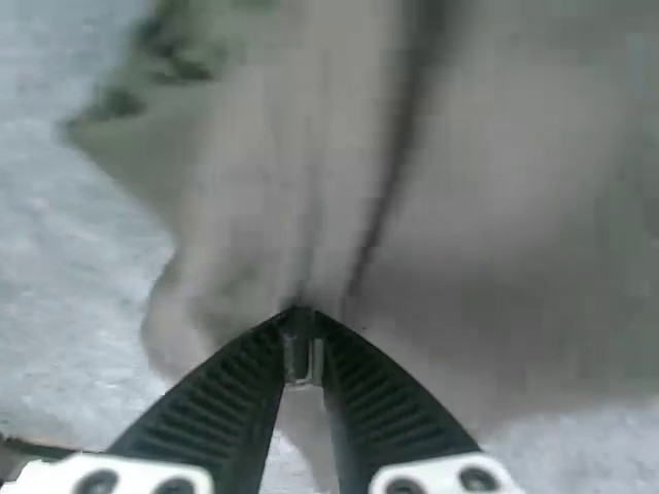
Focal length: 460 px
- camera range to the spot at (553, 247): 13.5 centimetres
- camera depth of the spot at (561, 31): 10.6 centimetres
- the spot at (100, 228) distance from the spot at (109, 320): 4.3 centimetres
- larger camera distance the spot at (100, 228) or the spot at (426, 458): The spot at (100, 228)
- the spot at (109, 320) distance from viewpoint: 18.1 centimetres
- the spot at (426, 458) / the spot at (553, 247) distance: 8.1 centimetres
